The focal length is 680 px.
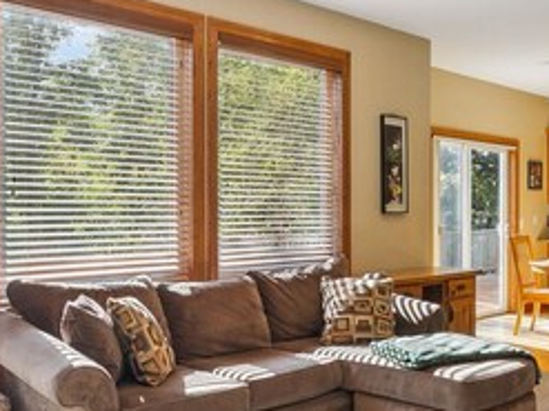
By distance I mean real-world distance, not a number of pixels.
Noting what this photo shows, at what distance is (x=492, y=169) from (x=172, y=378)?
573 cm

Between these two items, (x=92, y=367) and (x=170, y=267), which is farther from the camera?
(x=170, y=267)

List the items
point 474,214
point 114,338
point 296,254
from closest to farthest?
1. point 114,338
2. point 296,254
3. point 474,214

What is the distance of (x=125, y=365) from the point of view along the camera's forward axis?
319cm

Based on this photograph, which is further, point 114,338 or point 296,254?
point 296,254

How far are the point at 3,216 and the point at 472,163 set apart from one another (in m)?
5.51

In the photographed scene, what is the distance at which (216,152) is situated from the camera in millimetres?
4320

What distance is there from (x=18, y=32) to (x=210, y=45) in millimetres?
1189

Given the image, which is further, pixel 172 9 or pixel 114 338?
pixel 172 9

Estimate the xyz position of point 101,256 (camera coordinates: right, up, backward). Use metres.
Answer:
(-0.96, -0.29, -3.82)

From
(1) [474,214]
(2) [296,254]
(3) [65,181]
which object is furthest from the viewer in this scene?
(1) [474,214]

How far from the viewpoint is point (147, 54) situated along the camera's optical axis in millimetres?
4046

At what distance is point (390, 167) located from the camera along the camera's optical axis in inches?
215

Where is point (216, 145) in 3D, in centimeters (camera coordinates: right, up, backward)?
(-36, 38, -432)

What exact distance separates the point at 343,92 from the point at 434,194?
2402 mm

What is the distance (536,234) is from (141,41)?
6038 mm

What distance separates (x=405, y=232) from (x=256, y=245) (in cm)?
160

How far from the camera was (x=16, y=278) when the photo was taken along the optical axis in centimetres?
348

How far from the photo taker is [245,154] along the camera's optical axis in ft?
15.0

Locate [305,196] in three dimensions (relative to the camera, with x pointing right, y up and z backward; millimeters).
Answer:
(231, 62, -4955)

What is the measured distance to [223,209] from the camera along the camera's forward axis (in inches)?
174

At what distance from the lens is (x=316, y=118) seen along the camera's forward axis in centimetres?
504

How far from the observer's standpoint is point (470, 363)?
3324mm
